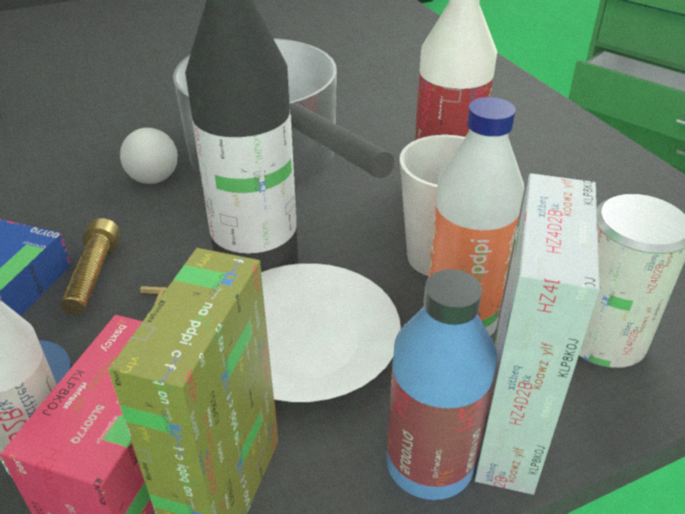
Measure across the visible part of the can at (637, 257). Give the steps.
Physical size ~ 13.1 cm
Edge pixels: (624, 366), (645, 195)
Apparent size = sqrt((645 - 624)**2 + (366 - 195)**2) = 172 px
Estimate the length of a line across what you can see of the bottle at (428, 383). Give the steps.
Physical size ~ 5.7 cm
Edge pixels: (391, 380), (491, 388)
Apparent size = sqrt((491 - 391)**2 + (388 - 380)**2) = 100 px
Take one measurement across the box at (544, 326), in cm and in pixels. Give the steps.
Physical size ~ 20.3 cm
Edge pixels: (511, 489), (574, 180)
Apparent size = sqrt((574 - 511)**2 + (489 - 180)**2) = 315 px
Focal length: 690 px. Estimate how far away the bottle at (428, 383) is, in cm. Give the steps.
Depth = focal length * physical size / apparent size = 690 * 5.7 / 100 = 39.3 cm
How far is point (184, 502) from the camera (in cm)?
37.7
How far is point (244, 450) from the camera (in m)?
0.410
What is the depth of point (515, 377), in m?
0.386
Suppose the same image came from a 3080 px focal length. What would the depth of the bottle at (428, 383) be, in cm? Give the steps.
Depth = focal length * physical size / apparent size = 3080 * 5.7 / 100 = 175.6 cm
